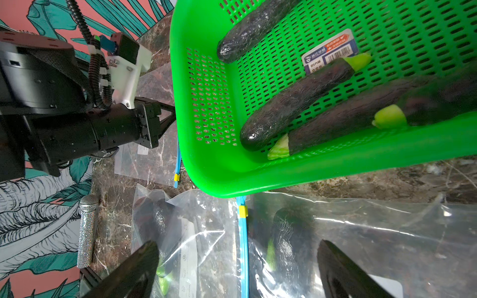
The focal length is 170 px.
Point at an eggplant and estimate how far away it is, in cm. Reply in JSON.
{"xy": [270, 119], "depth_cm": 19.7}
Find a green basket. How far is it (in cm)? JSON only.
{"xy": [418, 37], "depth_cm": 15.9}
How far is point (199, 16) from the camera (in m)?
0.233
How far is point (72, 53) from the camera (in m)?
0.157
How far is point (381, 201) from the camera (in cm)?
17.0
